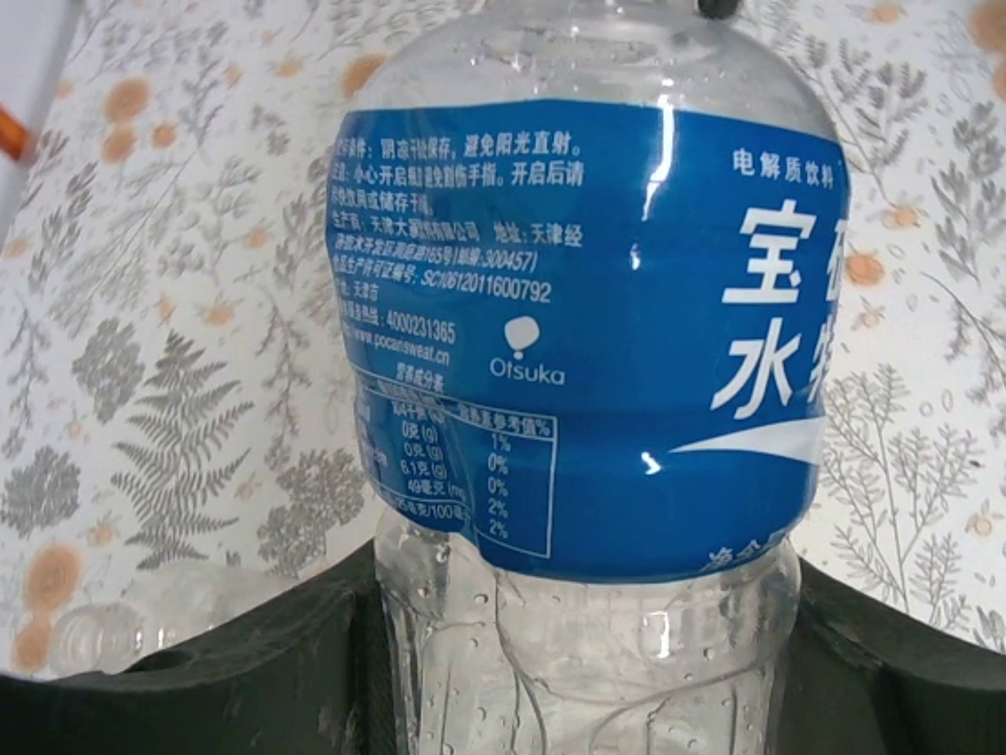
the blue label width across - 55 millimeters
